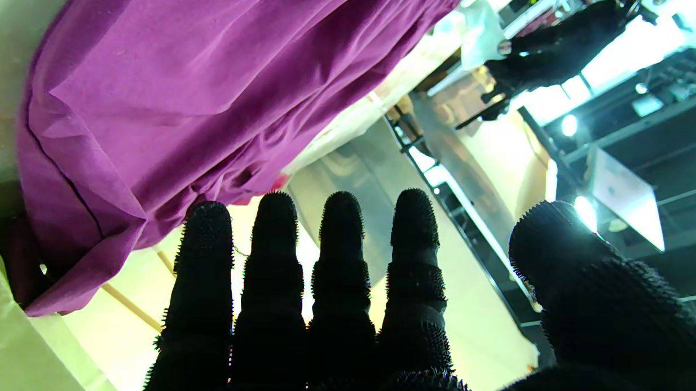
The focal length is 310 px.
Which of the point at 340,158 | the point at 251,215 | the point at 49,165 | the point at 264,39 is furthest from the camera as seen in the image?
the point at 340,158

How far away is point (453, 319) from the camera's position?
1.01m

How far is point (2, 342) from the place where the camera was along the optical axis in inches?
4.65

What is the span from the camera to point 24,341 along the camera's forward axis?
0.400 feet

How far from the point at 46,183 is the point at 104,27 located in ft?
0.27

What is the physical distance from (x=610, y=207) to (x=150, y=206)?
127.9cm

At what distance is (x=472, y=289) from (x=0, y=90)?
1.23m

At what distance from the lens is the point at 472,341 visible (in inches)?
40.23

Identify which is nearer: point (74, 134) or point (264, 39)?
point (74, 134)

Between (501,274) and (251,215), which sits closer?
(251,215)

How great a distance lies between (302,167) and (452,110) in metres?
1.41

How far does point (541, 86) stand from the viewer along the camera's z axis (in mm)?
425

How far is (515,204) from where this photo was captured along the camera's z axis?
183.6 cm

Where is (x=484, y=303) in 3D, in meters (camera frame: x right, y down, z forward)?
(0.498, 0.395, 1.138)

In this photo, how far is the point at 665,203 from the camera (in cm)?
337.0

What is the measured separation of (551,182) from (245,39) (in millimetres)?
2699

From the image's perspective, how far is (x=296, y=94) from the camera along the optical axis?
236 millimetres

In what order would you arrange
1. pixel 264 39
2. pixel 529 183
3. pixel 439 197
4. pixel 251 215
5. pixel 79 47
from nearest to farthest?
1. pixel 79 47
2. pixel 264 39
3. pixel 251 215
4. pixel 439 197
5. pixel 529 183

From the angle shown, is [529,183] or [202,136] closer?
[202,136]

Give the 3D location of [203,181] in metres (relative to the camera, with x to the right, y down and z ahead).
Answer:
(-0.146, -0.014, 0.307)

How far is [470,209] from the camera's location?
1.54 meters

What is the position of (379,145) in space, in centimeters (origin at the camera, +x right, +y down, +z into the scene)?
(10.6, -17.4, 107.4)

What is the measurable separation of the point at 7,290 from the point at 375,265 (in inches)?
32.79
